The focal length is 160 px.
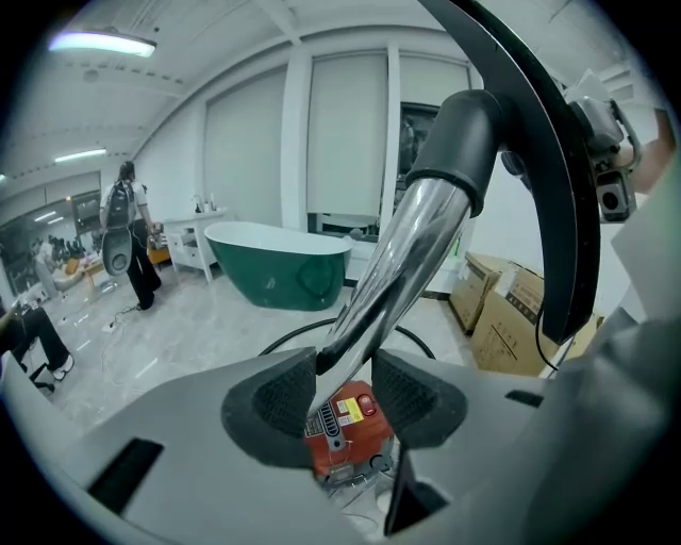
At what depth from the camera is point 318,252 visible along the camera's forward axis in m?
1.446

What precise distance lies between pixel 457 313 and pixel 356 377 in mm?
1109

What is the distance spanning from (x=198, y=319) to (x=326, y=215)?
190.4 centimetres

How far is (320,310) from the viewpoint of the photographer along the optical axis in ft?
4.339

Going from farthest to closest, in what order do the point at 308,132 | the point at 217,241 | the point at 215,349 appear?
the point at 308,132 > the point at 217,241 > the point at 215,349

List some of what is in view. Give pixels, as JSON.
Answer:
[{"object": "red vacuum", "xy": [346, 431]}, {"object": "chrome wand", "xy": [404, 240]}]

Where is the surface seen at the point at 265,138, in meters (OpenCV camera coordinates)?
(-0.900, -1.518, 1.446)

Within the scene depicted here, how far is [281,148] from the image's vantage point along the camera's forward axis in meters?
1.316

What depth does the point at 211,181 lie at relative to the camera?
1765 millimetres

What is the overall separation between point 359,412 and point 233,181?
2.531 m

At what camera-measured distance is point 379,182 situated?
143.5 centimetres

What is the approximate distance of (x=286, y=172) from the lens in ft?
4.630

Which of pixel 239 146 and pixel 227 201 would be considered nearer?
pixel 239 146

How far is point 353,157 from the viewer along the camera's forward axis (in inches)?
54.46

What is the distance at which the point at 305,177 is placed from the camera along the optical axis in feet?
5.018

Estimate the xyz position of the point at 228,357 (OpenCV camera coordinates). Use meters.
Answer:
(-0.715, 0.544, 0.801)

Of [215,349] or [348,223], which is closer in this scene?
[215,349]

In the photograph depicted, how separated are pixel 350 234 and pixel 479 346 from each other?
184.0cm
